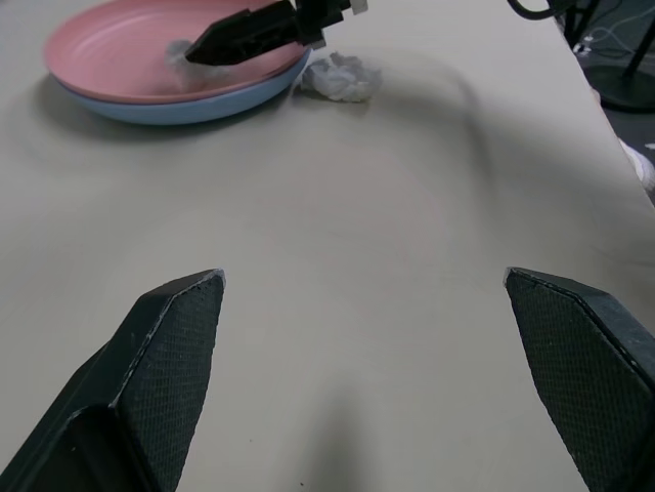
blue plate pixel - [154, 108]
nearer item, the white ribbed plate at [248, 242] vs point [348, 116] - no white ribbed plate in this image
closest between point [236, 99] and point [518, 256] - point [518, 256]
